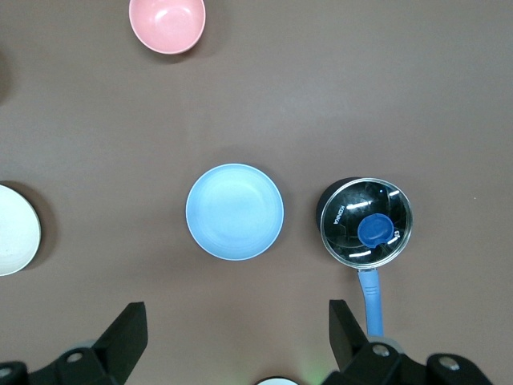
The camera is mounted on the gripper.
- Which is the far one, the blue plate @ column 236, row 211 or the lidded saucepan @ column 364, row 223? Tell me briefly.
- The blue plate, I'd say.
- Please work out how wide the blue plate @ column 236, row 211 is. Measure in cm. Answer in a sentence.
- It measures about 20.2 centimetres.
